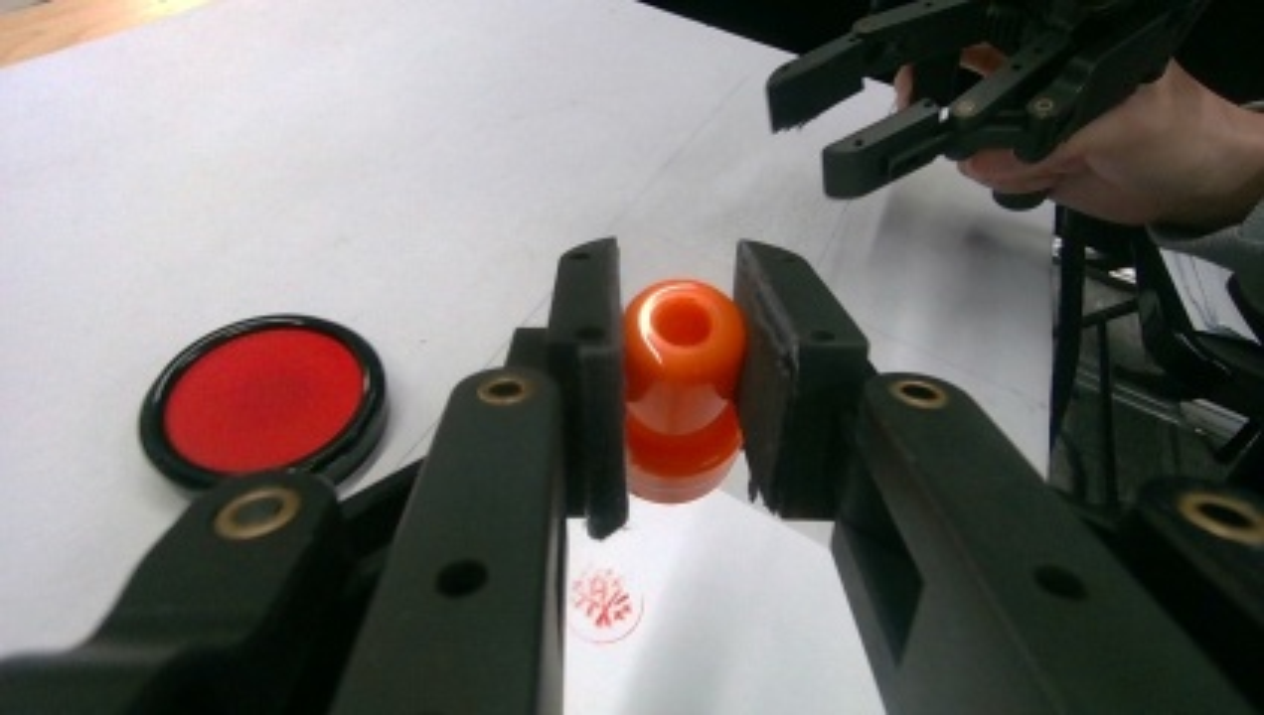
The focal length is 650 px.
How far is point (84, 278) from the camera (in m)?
0.233
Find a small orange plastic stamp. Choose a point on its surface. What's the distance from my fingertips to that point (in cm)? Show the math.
Where the fingertips would meet: at (660, 329), depth ≈ 10.8 cm
Small orange plastic stamp: at (681, 320), depth ≈ 10.3 cm
Ahead = object depth - fingertip depth = 10.3 - 10.8 = -0.5 cm
Right of the fingertips ≈ 0.3 cm
Down from the fingertips ≈ -0.1 cm
Distance = √(ahead² + right² + down²) = √((-0.5)² + 0.3² + (-0.1)²) = 0.6 cm
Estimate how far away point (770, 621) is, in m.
0.187
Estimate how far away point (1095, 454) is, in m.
1.124
